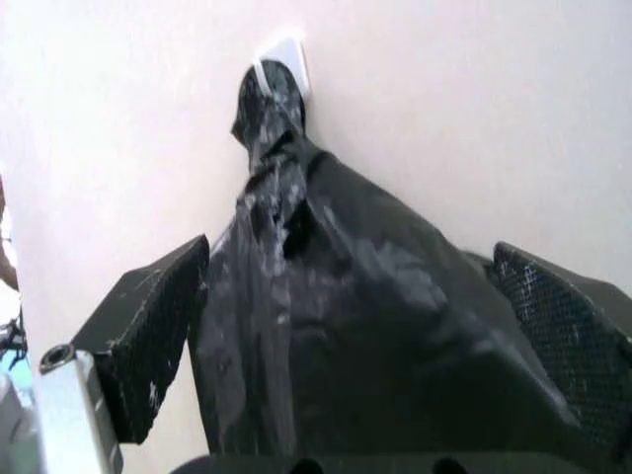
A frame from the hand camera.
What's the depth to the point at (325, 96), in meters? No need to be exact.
0.28 m

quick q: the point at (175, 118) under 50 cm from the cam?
Yes

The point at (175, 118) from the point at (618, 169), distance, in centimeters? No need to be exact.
38 cm

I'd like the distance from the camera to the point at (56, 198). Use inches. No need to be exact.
18 in

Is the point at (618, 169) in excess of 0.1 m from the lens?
Yes

